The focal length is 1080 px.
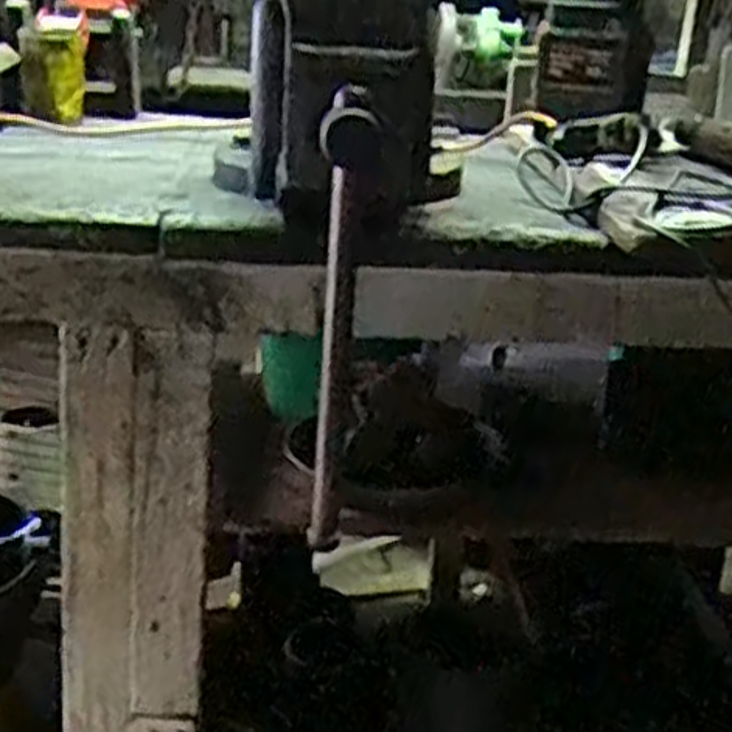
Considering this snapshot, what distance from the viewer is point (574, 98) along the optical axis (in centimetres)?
120.7

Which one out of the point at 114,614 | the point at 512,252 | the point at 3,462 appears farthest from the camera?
the point at 3,462

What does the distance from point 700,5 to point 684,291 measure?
0.580 metres

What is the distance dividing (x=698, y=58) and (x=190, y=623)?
0.946 m

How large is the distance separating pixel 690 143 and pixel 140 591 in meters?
0.771

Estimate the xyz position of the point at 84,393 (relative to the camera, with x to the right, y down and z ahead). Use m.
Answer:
(-0.257, 0.026, 0.981)

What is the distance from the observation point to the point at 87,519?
1.022 m

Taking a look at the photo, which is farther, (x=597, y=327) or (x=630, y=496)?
(x=630, y=496)

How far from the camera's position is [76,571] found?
104.2cm

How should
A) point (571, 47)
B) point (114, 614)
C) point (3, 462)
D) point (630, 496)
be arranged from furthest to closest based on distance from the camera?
point (3, 462)
point (630, 496)
point (571, 47)
point (114, 614)

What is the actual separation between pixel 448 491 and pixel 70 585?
1.732 feet

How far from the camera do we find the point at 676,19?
141.4cm

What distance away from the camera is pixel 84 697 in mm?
1097

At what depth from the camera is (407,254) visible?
0.950 metres

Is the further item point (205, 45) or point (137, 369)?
point (205, 45)

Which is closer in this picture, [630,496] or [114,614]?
[114,614]

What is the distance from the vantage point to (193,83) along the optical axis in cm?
198.8

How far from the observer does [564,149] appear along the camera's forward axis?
1.196 metres

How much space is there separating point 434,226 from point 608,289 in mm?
170

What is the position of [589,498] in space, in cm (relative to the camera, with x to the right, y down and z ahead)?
(27.9, 16.4, 135.9)

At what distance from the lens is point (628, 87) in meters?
1.153

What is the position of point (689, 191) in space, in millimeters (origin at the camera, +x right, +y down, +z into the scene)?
(299, -161, 995)

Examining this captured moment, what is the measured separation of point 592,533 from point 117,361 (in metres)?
0.693
